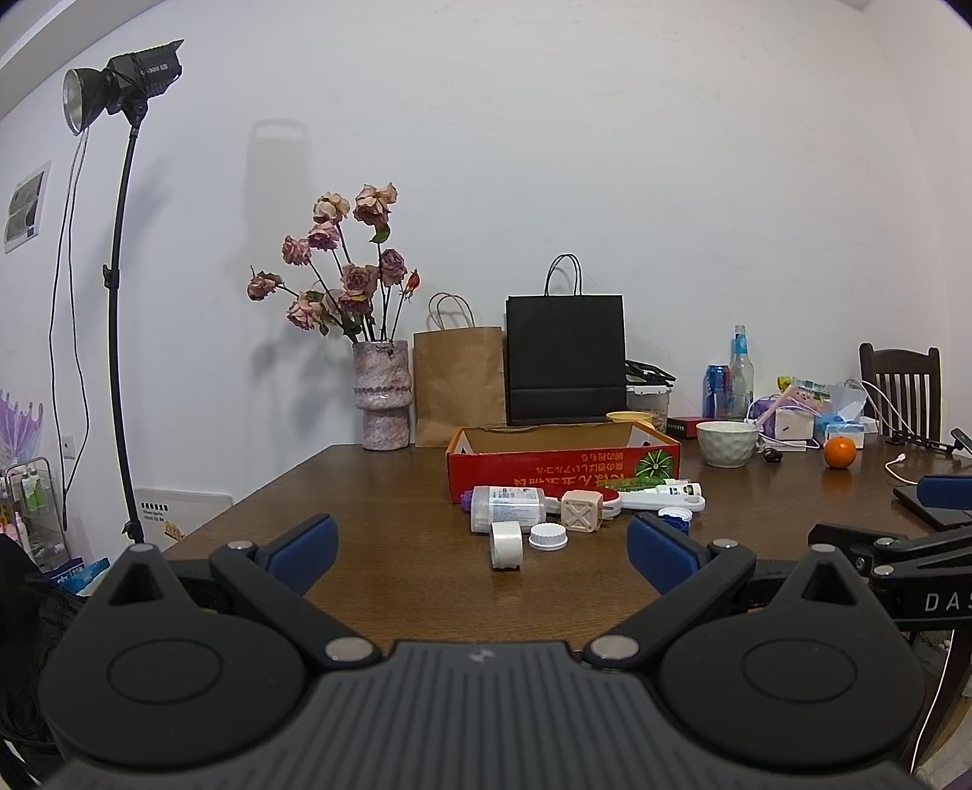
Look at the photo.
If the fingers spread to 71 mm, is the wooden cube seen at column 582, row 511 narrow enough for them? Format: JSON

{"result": true}

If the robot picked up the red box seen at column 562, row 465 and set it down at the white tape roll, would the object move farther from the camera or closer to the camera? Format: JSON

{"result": "closer"}

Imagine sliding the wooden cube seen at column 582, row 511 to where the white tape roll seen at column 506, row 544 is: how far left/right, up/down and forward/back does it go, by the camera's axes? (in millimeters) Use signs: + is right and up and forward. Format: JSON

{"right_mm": -91, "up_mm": -8, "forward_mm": -94}

